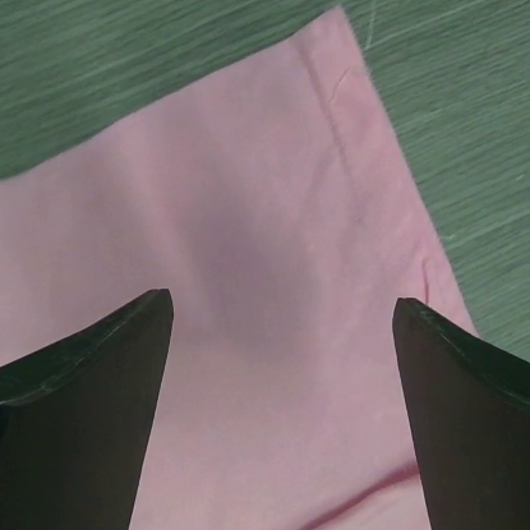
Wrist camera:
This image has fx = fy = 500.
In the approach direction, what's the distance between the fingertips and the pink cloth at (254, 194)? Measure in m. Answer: approximately 0.064 meters
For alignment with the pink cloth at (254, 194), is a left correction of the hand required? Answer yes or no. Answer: yes
